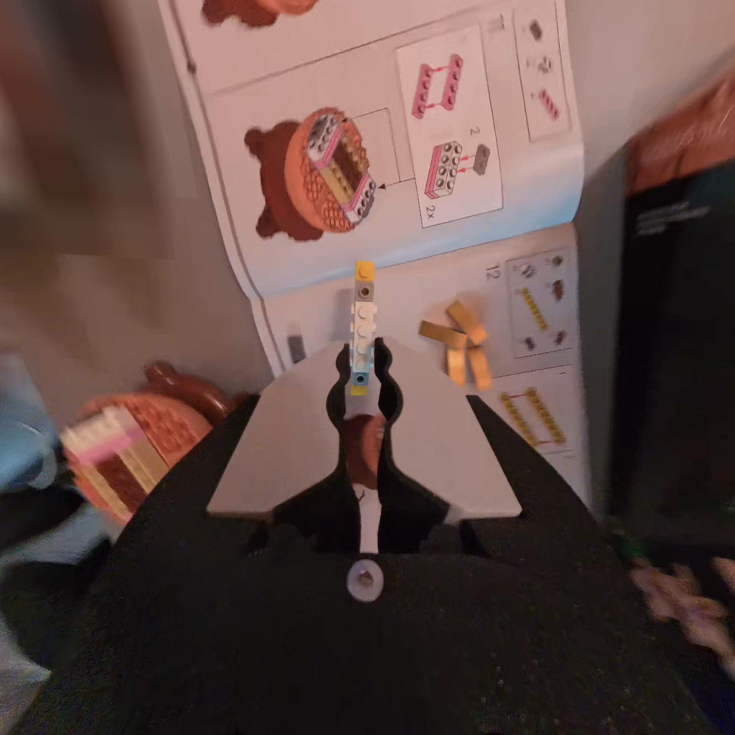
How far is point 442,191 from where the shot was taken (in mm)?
148

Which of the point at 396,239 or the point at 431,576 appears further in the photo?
the point at 396,239

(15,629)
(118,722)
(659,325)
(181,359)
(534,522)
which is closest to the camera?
(118,722)

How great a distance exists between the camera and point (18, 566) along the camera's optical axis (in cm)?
32.5

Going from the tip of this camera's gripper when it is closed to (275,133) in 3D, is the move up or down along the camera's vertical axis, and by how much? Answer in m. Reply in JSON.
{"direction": "up", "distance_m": 0.106}

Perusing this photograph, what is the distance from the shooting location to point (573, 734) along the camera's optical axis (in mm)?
36

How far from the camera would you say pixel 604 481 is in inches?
7.56

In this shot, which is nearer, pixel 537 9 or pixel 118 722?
pixel 118 722

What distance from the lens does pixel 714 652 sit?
0.127m

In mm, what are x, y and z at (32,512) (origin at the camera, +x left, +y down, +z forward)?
(392, 170, 361)

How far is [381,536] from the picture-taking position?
8.64 inches

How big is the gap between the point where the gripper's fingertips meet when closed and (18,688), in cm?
61.8

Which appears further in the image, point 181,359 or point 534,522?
point 181,359

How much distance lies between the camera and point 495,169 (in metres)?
0.143

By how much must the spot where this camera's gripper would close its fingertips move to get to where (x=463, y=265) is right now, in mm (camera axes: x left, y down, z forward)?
(-53, -44, 21)

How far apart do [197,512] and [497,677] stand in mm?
57

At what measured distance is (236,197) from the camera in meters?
0.163

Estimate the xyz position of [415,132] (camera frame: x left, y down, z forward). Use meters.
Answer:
(-0.023, -0.111, 0.145)

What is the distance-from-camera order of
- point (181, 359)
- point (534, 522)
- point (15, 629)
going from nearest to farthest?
point (534, 522)
point (181, 359)
point (15, 629)

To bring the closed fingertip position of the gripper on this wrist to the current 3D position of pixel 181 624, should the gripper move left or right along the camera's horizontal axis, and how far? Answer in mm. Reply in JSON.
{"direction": "left", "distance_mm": 25}

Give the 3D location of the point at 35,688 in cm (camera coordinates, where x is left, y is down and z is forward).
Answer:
(39.7, 38.4, 36.8)

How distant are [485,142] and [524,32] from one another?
0.147ft

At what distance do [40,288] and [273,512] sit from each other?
0.779 ft

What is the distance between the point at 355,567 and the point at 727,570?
160mm

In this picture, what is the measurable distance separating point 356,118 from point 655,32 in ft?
0.429

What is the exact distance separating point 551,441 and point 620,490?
4.4 cm

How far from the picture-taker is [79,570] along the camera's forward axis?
328 millimetres
